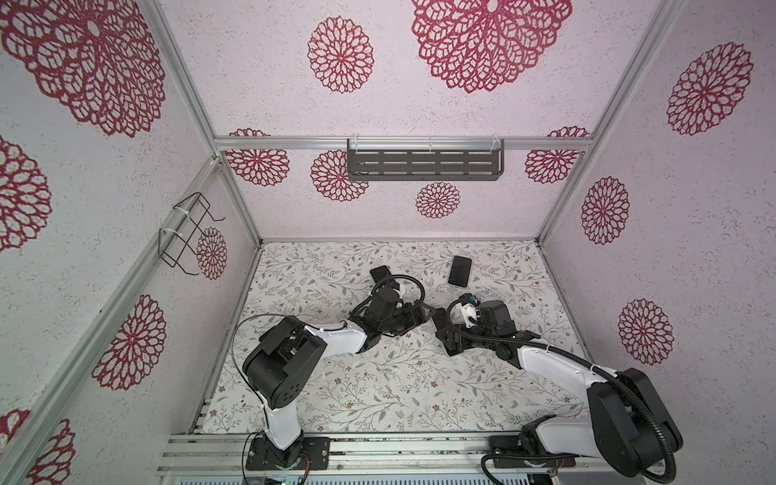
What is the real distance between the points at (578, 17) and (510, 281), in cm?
75.9
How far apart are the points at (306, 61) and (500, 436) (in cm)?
109.7
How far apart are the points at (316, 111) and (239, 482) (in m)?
0.995
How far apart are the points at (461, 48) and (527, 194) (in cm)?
56.6
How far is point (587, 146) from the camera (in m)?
0.952
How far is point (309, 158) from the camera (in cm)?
99.7
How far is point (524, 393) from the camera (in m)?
0.861
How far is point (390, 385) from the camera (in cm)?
86.8
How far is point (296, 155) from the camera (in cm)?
98.7
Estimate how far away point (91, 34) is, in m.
0.568
